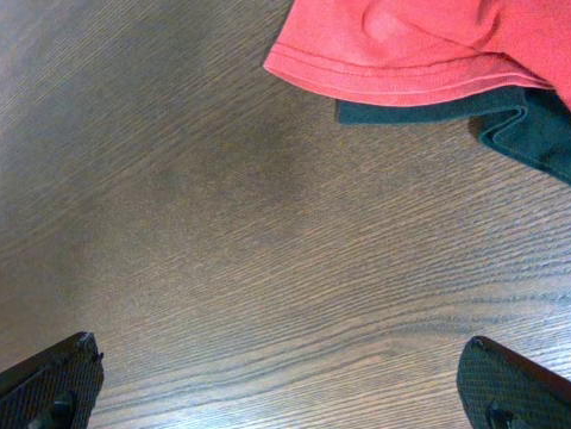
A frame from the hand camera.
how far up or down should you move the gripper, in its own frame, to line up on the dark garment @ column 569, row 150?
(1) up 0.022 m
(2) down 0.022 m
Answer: 1
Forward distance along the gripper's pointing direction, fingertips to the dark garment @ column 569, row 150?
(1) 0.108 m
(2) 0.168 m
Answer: 1
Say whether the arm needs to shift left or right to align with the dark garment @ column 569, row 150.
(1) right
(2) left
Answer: 1
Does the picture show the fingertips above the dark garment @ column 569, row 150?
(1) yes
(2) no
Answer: 2
